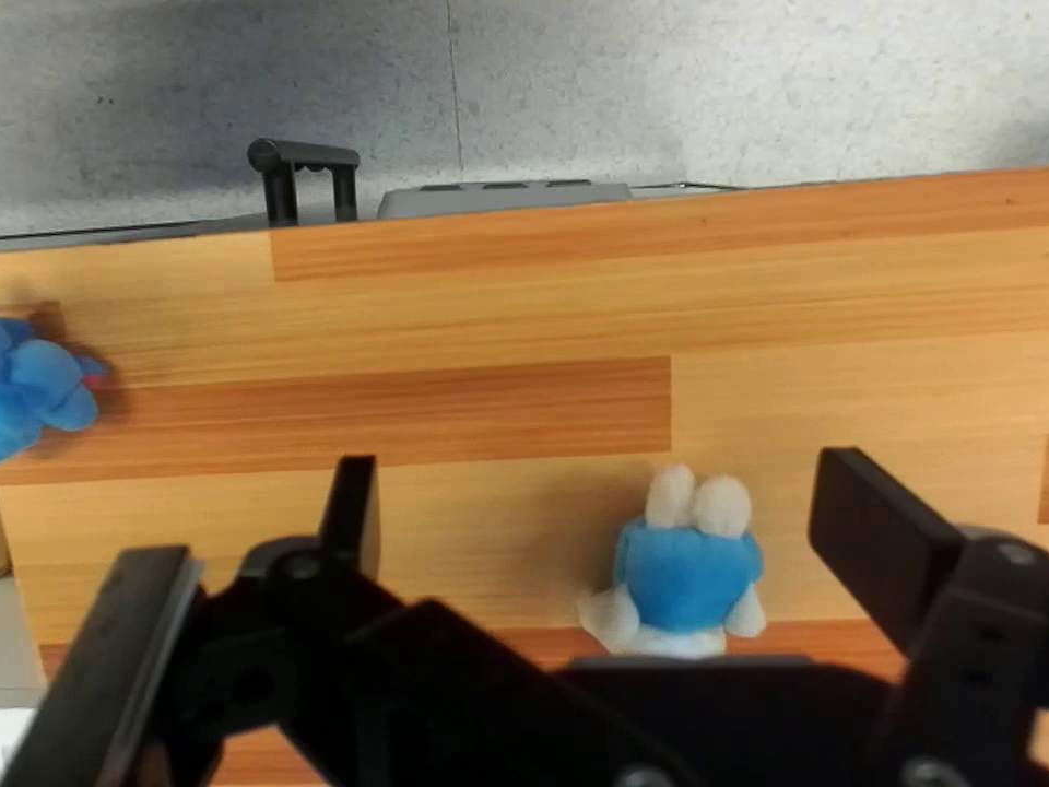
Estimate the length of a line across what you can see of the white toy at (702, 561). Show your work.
Real size: about 4.4 cm
Endpoints: (613, 566), (761, 558)
Size in the image = sqrt((761 - 613)^2 + (566 - 558)^2) = 148 px
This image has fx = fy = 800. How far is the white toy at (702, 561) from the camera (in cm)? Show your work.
Depth = focal length * real size / size in the image = 800 * 4.4 / 148 = 23.8 cm
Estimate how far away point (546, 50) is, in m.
0.768
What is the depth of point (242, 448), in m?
0.264
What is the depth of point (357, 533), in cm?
12.5
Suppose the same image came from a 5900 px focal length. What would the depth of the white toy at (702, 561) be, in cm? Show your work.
Depth = focal length * real size / size in the image = 5900 * 4.4 / 148 = 175.4 cm
